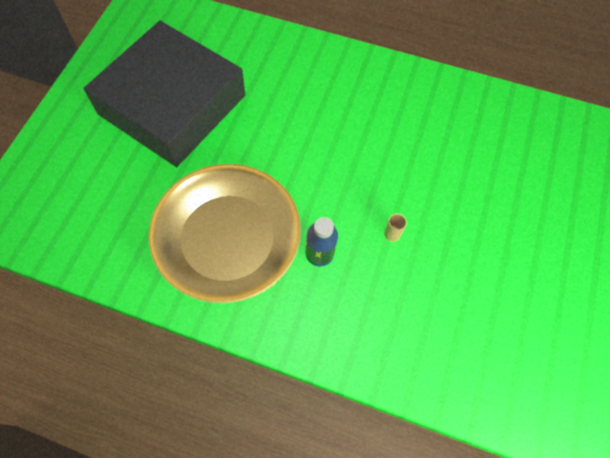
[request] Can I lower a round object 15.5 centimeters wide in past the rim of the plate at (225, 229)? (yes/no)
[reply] yes
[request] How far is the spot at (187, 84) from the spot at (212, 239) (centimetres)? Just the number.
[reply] 30.2
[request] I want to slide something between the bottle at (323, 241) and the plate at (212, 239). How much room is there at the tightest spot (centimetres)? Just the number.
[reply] 1.1
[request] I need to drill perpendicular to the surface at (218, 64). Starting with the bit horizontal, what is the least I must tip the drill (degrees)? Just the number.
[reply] 90
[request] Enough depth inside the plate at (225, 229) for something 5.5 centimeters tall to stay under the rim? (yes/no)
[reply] no
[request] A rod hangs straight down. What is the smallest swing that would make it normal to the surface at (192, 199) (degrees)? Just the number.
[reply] 23
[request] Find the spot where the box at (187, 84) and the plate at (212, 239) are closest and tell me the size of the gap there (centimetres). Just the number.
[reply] 4.6
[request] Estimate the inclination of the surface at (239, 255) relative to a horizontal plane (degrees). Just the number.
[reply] 0
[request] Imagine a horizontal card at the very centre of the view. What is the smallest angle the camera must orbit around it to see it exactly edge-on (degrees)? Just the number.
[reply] 65
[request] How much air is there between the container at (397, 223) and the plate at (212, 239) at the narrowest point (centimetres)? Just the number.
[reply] 15.2
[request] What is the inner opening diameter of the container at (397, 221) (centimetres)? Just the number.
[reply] 2.8
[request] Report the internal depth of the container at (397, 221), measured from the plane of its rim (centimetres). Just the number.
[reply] 4.7
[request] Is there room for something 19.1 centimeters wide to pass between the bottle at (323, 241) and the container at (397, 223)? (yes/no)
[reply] no
